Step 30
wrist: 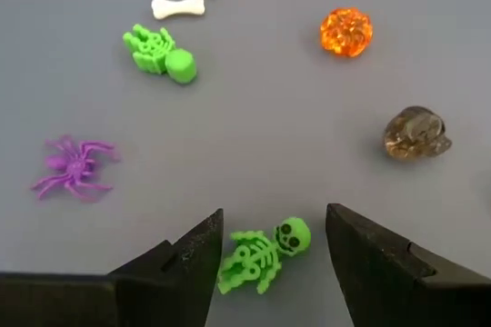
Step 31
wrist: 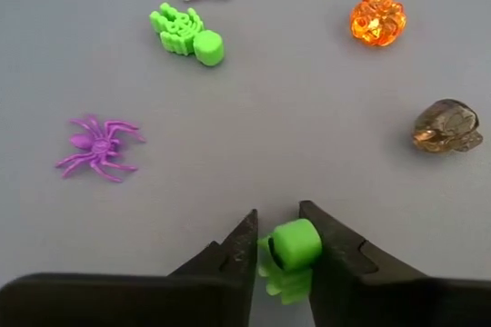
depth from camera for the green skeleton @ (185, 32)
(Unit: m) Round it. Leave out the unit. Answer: 0.11
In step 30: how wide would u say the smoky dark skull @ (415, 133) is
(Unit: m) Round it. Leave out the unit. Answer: 0.02
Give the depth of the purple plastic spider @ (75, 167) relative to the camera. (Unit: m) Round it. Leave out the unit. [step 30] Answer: 0.10
